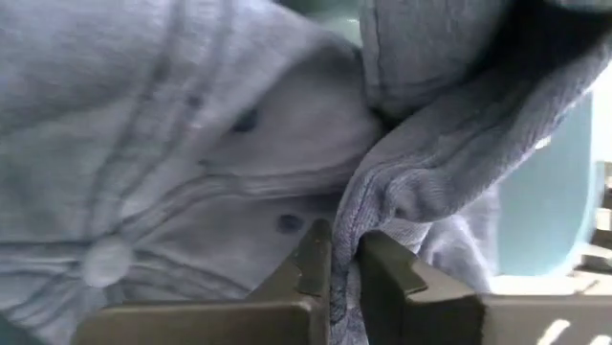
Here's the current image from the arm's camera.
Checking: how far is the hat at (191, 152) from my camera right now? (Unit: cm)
Around 9.1cm.
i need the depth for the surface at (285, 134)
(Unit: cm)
Around 9.8cm.
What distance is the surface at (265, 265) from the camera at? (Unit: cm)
Around 10.3cm.
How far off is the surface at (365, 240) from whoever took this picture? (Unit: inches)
Around 3.4in.
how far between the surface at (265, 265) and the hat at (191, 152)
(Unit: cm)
Around 4.3cm.
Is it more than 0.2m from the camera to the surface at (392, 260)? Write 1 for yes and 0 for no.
0
